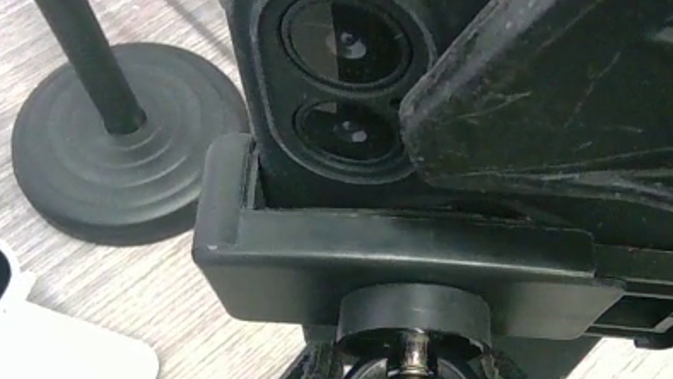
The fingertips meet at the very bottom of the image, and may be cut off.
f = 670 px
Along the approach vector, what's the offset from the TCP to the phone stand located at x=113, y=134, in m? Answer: Around 0.171 m
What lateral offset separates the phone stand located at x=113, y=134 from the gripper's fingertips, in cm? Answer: 14.0 cm left
